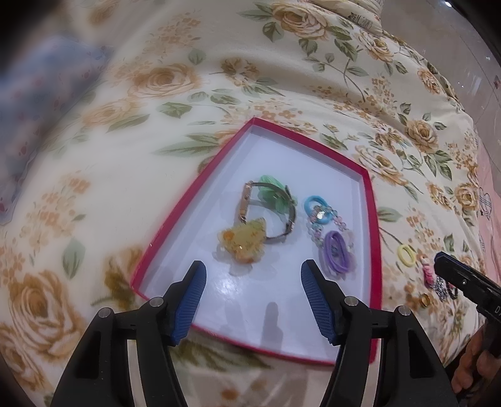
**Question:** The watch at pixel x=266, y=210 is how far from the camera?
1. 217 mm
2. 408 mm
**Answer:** 1.

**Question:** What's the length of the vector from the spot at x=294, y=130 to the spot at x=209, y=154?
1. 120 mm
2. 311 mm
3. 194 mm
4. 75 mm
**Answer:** 3.

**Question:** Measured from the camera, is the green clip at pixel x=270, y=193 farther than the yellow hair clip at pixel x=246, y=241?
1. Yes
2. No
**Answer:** 1.

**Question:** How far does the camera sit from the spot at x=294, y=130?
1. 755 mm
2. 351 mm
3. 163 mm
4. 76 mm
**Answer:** 2.

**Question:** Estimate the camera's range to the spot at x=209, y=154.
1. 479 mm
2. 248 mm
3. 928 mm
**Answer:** 2.

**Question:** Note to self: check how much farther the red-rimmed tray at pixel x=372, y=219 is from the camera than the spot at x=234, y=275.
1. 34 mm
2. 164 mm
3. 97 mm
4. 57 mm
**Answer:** 4.

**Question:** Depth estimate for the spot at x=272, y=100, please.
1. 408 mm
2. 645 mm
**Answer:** 1.

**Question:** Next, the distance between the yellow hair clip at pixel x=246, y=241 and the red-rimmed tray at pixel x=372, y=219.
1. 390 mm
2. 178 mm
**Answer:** 2.

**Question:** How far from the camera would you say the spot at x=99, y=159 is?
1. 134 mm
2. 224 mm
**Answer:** 2.

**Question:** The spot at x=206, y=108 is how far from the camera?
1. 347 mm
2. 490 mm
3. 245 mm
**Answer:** 1.

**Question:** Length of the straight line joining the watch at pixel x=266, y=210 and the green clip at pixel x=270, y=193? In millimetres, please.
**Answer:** 20 mm

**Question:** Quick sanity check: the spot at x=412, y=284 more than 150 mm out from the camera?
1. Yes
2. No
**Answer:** 1.

